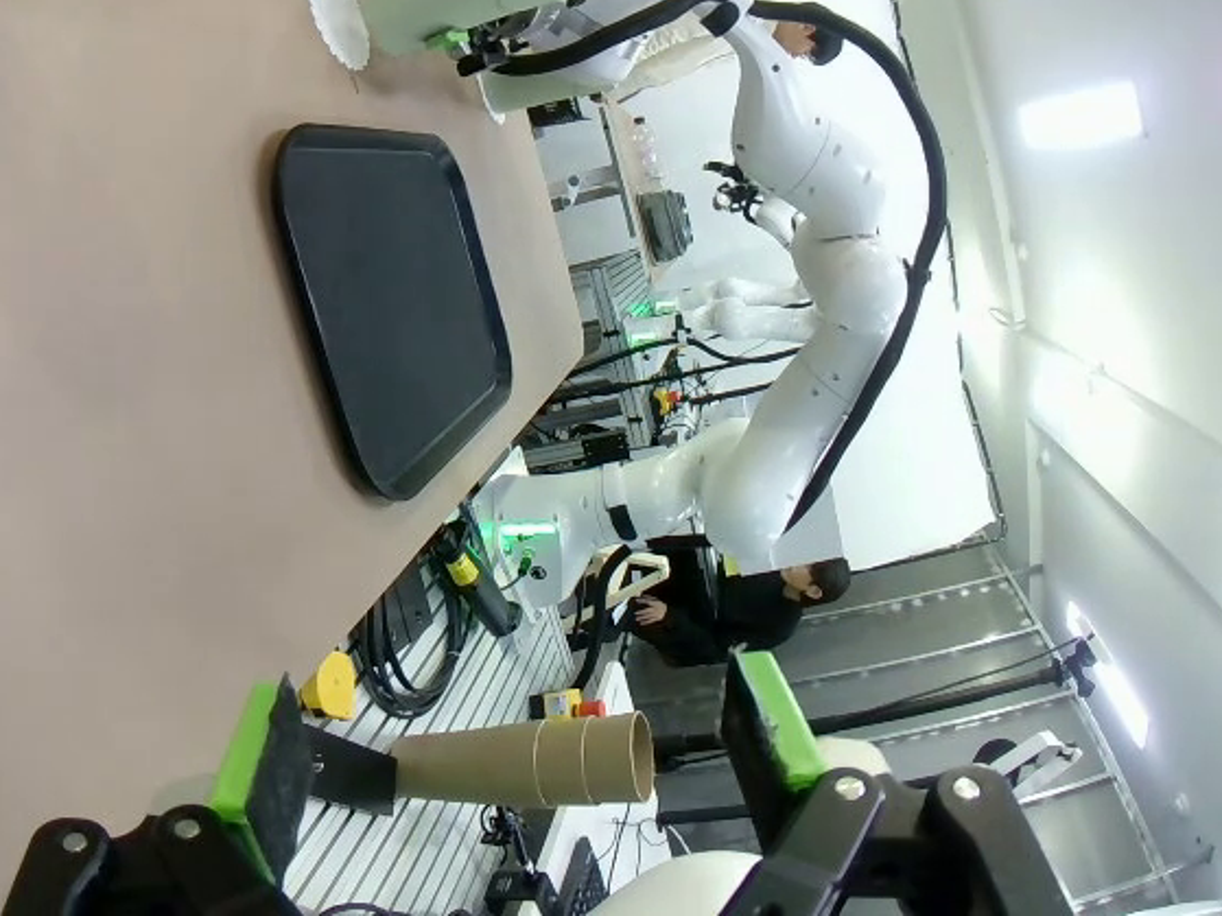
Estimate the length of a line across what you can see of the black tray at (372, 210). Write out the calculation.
Actual size ≈ 26.8 cm
Edges: (349, 128), (444, 462)
Apparent size = √((444 − 349)² + (462 − 128)²) = 347 px
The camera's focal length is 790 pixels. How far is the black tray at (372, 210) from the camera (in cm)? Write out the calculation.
Depth = focal length × actual size / apparent size = 790 × 26.8 / 347 = 61.0 cm
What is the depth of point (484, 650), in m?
0.974
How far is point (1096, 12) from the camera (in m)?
2.199
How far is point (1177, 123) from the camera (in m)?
1.960
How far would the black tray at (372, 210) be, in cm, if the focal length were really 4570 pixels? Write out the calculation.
Depth = focal length × actual size / apparent size = 4570 × 26.8 / 347 = 353.0 cm
